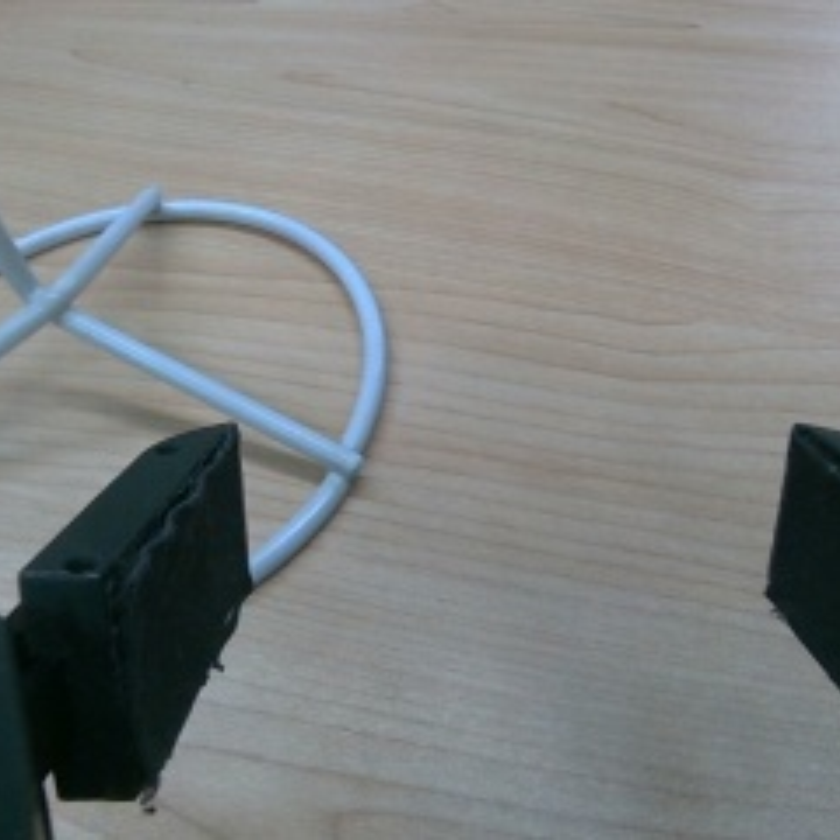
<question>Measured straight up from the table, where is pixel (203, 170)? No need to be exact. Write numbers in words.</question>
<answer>Zero centimetres</answer>
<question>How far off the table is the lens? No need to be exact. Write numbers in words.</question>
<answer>Fourteen centimetres</answer>
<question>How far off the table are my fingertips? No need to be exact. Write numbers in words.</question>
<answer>Five centimetres</answer>
